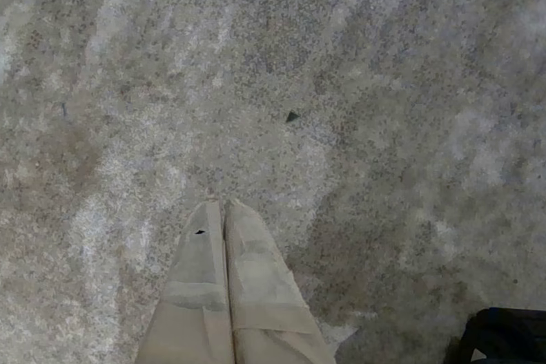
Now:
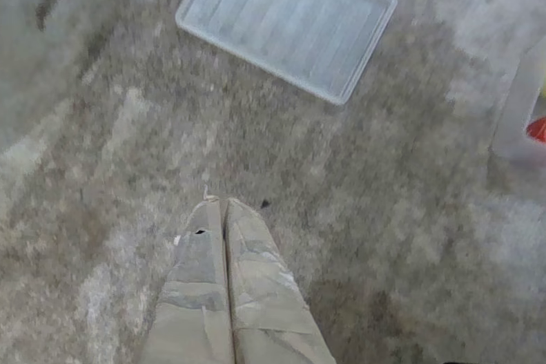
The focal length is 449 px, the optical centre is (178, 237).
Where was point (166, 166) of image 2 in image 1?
[167, 69]
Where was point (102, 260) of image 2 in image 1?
[95, 189]
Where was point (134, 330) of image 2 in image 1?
[137, 268]
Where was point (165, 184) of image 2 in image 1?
[166, 93]
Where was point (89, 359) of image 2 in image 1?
[88, 300]
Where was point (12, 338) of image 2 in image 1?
[2, 279]
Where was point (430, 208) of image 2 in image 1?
[502, 118]
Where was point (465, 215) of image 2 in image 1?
out of view
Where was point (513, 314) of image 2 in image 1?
out of view
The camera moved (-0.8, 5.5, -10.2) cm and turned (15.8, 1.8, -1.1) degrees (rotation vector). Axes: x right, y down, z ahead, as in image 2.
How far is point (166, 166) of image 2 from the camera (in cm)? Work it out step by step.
Match in image 1: (167, 69)
Lens distortion: small
With the camera's turn undone = (167, 69) rotated by (-15.8, -1.8, 1.1) degrees = (156, 200)
Parallax in y = 200 - 166 = 34 px
Pixels from centre = 200 - 237 = -37 px
Depth = (focal length * move down - pixels from centre * move ahead) / parallax = (449 * 5.5 - (-37) * (-10.2)) / 34 = (2469.5 - 377.4) / 34 = 2092.1 / 34 = 61.5 cm
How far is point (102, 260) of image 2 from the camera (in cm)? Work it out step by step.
Match in image 1: (95, 189)
Lens distortion: small
With the camera's turn undone = (95, 189) rotated by (-15.8, -1.8, 1.1) degrees = (79, 312)
Parallax in y = 312 - 260 = 52 px
Pixels from centre = 312 - 237 = 75 px
Depth = (focal length * move down - pixels from centre * move ahead) / parallax = (449 * 5.5 - 75 * (-10.2)) / 52 = (2469.5 - (-765)) / 52 = 3234.5 / 52 = 62.2 cm
